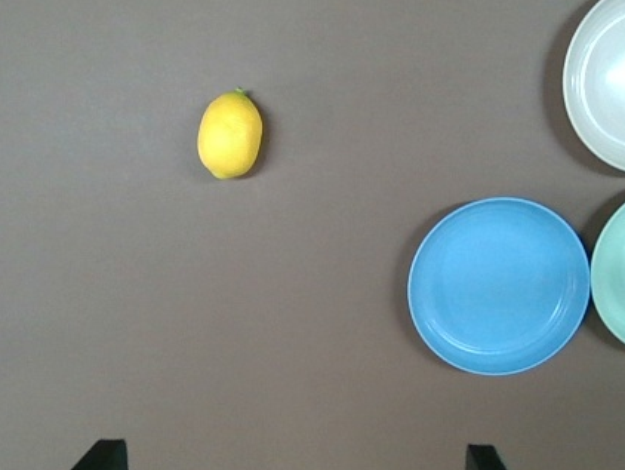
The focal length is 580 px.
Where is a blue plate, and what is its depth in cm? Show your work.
Position in the image: (498, 279)
Edge pixels: (409, 286), (588, 286)
Size in pixels = 588 - 409 = 179 px
True size ≈ 19.5 cm
Distance from the camera = focal length * true size / size in pixels = 580 * 19.5 / 179 = 63.2 cm
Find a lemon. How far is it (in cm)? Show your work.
Position in the image: (231, 123)
Edge pixels: (229, 92), (229, 177)
Size in pixels = 177 - 92 = 85 px
True size ≈ 8.4 cm
Distance from the camera = focal length * true size / size in pixels = 580 * 8.4 / 85 = 57.3 cm
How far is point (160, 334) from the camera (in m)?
0.663
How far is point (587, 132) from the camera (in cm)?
59.7
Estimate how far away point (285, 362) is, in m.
0.666
